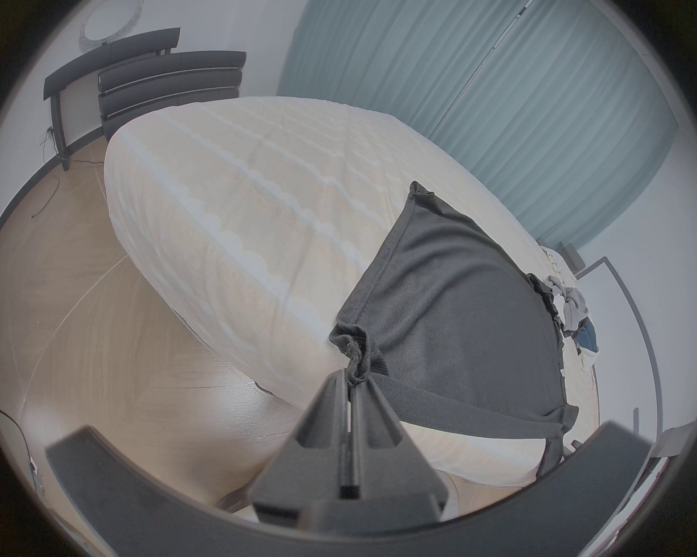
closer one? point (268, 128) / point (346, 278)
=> Point (346, 278).
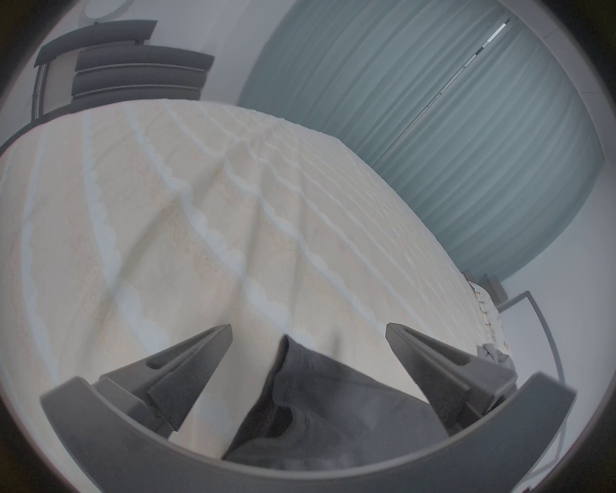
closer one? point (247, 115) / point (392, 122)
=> Point (247, 115).
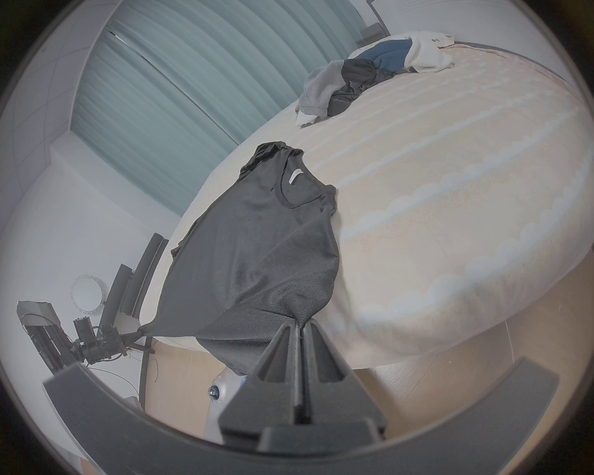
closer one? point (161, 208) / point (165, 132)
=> Point (165, 132).
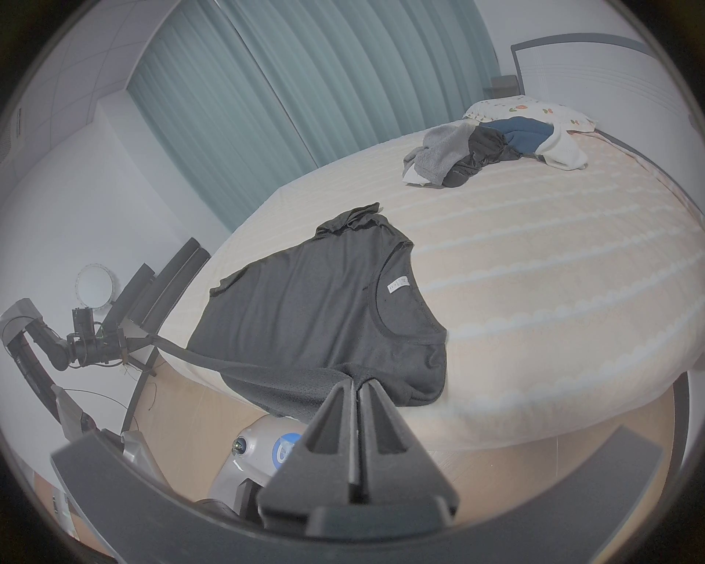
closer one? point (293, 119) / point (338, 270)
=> Point (338, 270).
